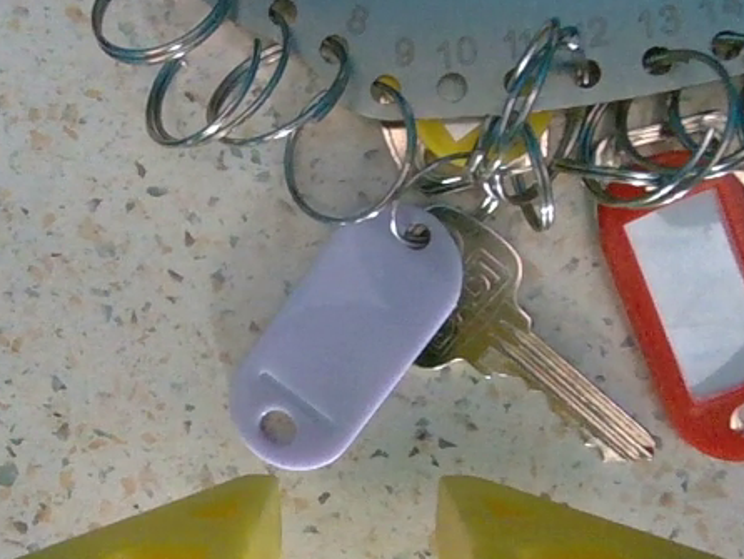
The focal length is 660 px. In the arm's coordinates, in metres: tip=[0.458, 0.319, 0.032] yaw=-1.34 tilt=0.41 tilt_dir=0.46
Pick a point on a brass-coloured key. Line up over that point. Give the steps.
Brass-coloured key: at (529, 357)
Spot straight below the gripper: (366, 465)
Gap right in the picture ≈ 0.026 m
Gap up in the picture ≈ 0.019 m
Picture right, in the arm's axes = (cos(yaw), sin(yaw)) = (cos(-1.34), sin(-1.34)) = (0.229, -0.973)
Picture up, in the arm's axes = (-sin(yaw), cos(yaw)) = (0.973, 0.229)
Move = gap right × picture right + gap up × picture up = 0.026 × (0.229, -0.973) + 0.019 × (0.973, 0.229) = (0.024, -0.021) m
Goal = tip + move = (0.458, 0.319) + (0.024, -0.021) = (0.482, 0.298) m
Length of the move = √(0.024² + (-0.021)²) = 0.032 m
Lined up before the move (within 0.02 m)? 0.032 ≥ 0.02, so no
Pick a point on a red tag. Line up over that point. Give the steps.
Red tag: at (704, 307)
Spot straight below the gripper: (366, 465)
Gap right in the picture ≈ 0.052 m
Gap up in the picture ≈ 0.027 m
Picture right, in the arm's axes = (cos(yaw), sin(yaw)) = (cos(-1.34), sin(-1.34)) = (0.229, -0.973)
Picture up, in the arm's axes = (-sin(yaw), cos(yaw)) = (0.973, 0.229)
Move = gap right × picture right + gap up × picture up = 0.052 × (0.229, -0.973) + 0.027 × (0.973, 0.229) = (0.038, -0.044) m
Goal = tip + move = (0.458, 0.319) + (0.038, -0.044) = (0.496, 0.275) m
Length of the move = √(0.038² + (-0.044)²) = 0.058 m
Lined up before the move (within 0.02 m)? 0.058 ≥ 0.02, so no
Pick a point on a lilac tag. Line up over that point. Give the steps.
Lilac tag: at (346, 341)
Spot straight below the gripper: (366, 465)
Gap right in the picture ≈ -0.003 m
Gap up in the picture ≈ 0.020 m
Picture right, in the arm's axes = (cos(yaw), sin(yaw)) = (cos(-1.34), sin(-1.34)) = (0.229, -0.973)
Picture up, in the arm's axes = (-sin(yaw), cos(yaw)) = (0.973, 0.229)
Move = gap right × picture right + gap up × picture up = -0.003 × (0.229, -0.973) + 0.020 × (0.973, 0.229) = (0.019, 0.007) m
Goal = tip + move = (0.458, 0.319) + (0.019, 0.007) = (0.477, 0.326) m
Length of the move = √(0.019² + 0.007²) = 0.02025 m
Lined up before the move (within 0.02 m)? 0.02025 ≥ 0.02, so no
